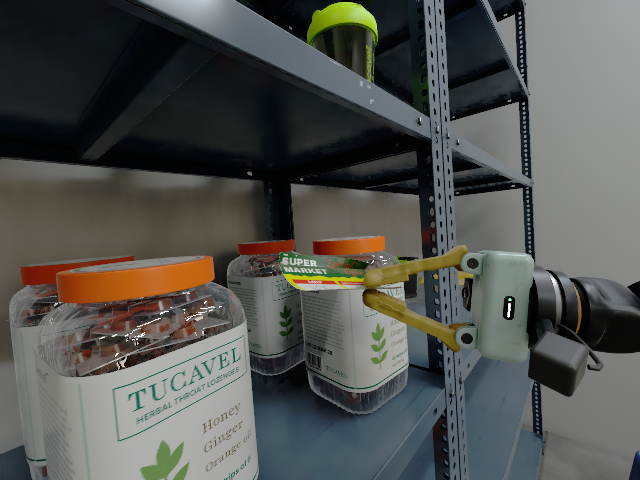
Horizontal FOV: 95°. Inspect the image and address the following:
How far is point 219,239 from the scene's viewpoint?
0.68m

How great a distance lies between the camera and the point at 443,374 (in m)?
0.49

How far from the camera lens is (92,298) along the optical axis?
19.7 centimetres

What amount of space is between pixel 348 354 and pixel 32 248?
0.50 m

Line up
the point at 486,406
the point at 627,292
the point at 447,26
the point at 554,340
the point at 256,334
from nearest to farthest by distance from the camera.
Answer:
the point at 554,340
the point at 627,292
the point at 256,334
the point at 447,26
the point at 486,406

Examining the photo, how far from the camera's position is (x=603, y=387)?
1.36m

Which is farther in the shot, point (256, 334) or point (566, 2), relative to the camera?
point (566, 2)

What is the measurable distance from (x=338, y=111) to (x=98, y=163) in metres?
0.38

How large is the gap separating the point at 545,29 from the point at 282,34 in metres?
1.83

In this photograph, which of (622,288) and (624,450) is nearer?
(622,288)

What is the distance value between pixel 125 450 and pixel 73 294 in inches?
4.18

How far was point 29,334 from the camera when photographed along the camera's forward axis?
29.4cm

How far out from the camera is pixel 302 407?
0.43m

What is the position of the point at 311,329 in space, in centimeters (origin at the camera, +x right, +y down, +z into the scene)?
(-1.3, 13.5, 44.1)

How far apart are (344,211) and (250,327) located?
24.23 inches

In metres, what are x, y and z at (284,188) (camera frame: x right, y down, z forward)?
(-0.087, -0.126, 0.715)

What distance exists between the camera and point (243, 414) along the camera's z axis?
9.83 inches

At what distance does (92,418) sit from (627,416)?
2.03 meters

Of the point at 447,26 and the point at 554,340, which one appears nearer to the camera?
the point at 554,340

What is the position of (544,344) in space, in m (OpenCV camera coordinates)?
(0.134, 0.062, 0.175)

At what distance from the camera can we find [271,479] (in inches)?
12.13

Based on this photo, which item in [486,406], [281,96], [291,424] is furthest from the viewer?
[486,406]

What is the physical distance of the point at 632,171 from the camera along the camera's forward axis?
125.1 centimetres
